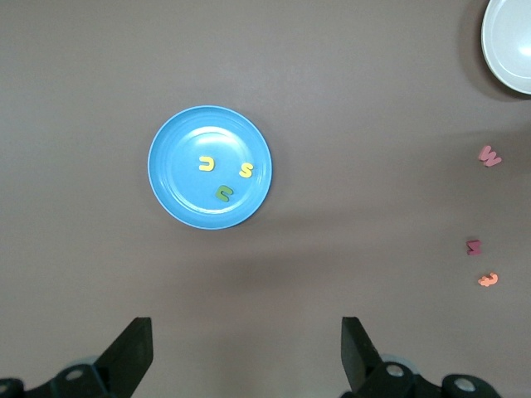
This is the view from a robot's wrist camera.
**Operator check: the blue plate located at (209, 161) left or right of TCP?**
left

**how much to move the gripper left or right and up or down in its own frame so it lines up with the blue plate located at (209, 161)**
left 86 millimeters; up 97 millimeters

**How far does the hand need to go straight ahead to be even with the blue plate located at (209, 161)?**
369 millimeters

